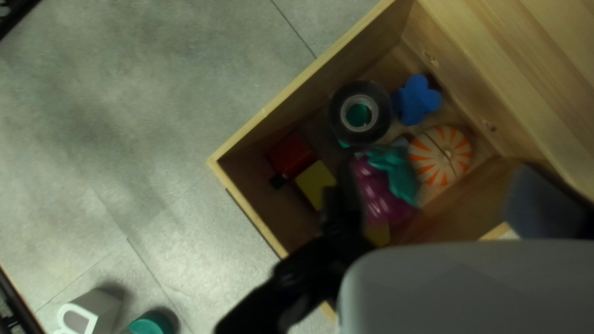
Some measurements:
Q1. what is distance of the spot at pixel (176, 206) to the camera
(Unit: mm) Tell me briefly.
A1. The spot at pixel (176, 206) sits 392 mm from the camera.

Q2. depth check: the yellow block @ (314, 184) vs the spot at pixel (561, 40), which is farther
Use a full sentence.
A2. Out of the yellow block @ (314, 184) and the spot at pixel (561, 40), the one further from the camera is the yellow block @ (314, 184).

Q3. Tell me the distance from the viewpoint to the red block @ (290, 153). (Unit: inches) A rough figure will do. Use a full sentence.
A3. In camera coordinates, the red block @ (290, 153) has a depth of 12 in.

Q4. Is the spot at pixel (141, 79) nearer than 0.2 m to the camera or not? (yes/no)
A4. No

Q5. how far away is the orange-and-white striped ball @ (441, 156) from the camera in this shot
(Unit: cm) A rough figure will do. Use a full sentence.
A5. From where the picture was taken, the orange-and-white striped ball @ (441, 156) is about 30 cm away.

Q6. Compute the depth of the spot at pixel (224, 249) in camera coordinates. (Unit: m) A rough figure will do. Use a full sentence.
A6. The spot at pixel (224, 249) is at a depth of 0.38 m.

